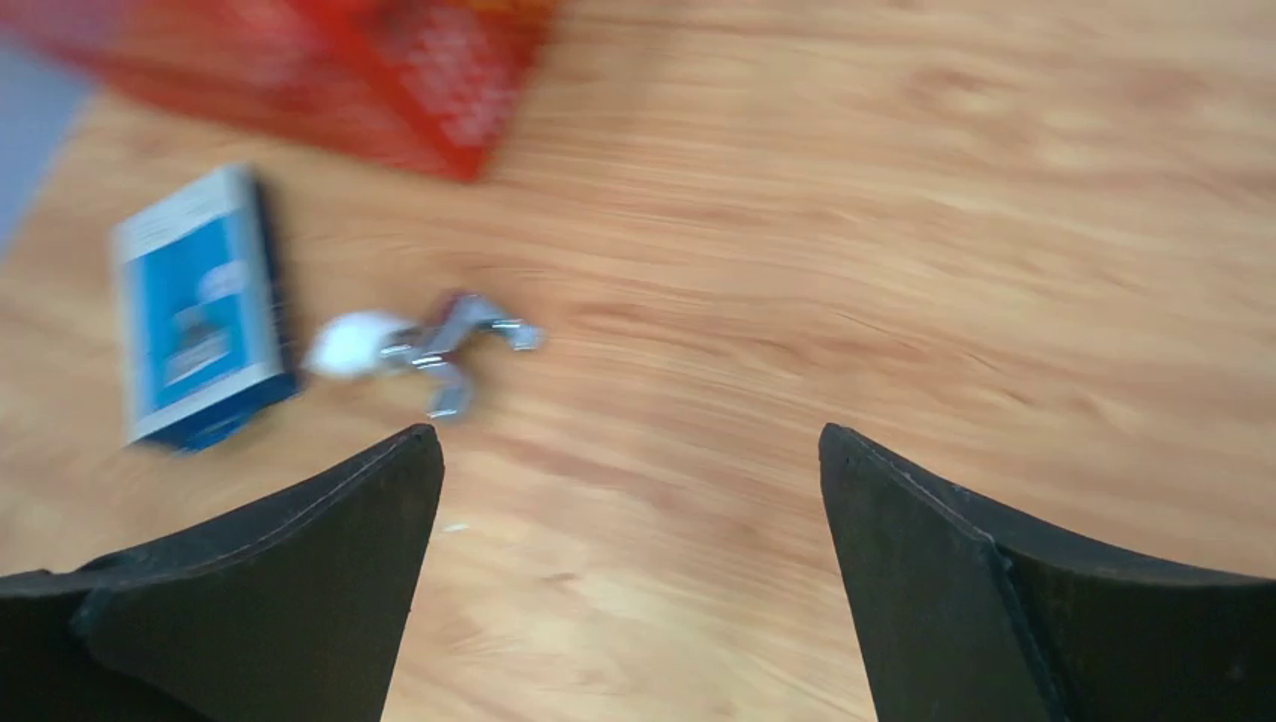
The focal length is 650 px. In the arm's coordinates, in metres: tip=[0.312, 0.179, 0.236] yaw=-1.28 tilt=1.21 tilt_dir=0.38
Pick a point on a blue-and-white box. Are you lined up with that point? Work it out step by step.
Blue-and-white box: at (209, 372)
Spot straight below the gripper: (721, 515)
Offset right in the picture ≈ -0.336 m
Offset up in the picture ≈ 0.098 m
Picture right, in the arm's axes = (cos(yaw), sin(yaw)) = (cos(-1.28), sin(-1.28)) = (0.287, -0.958)
Picture up, in the arm's axes = (-sin(yaw), cos(yaw)) = (0.958, 0.287)
Move = offset right × picture right + offset up × picture up = -0.336 × (0.287, -0.958) + 0.098 × (0.958, 0.287) = (-0.003, 0.350) m
New position = tip + move = (0.312, 0.179) + (-0.003, 0.350) = (0.309, 0.529) m
Distance to move = √((-0.003)² + 0.350²) = 0.350 m
Lined up (within 0.02 m)? 0.350 ≥ 0.02, so no
